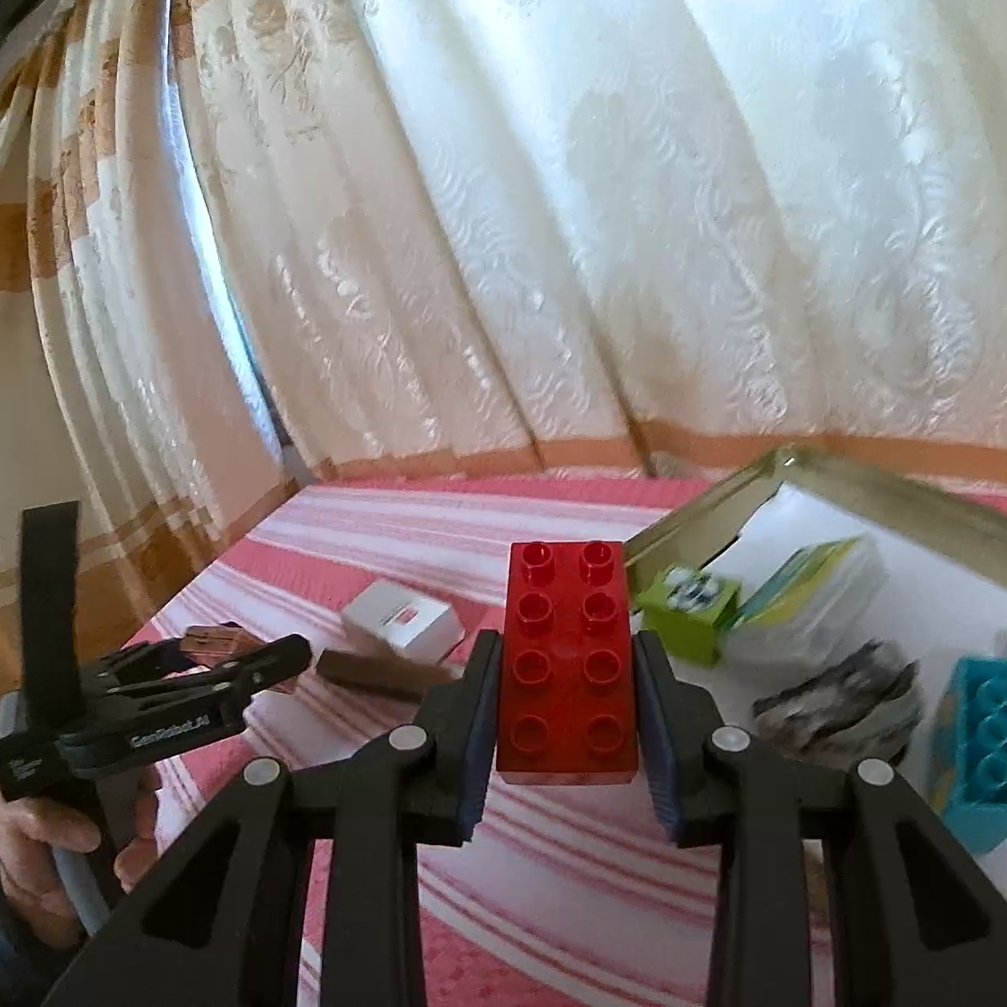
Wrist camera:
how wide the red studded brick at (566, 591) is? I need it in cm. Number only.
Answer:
3.0
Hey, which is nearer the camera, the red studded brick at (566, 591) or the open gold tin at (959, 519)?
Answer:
red studded brick
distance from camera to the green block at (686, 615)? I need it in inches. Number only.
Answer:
8.3
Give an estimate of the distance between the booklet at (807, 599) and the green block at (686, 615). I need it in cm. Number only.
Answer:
5.4
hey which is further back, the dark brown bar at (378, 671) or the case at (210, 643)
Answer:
dark brown bar
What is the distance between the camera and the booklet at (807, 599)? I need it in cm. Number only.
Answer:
18.1
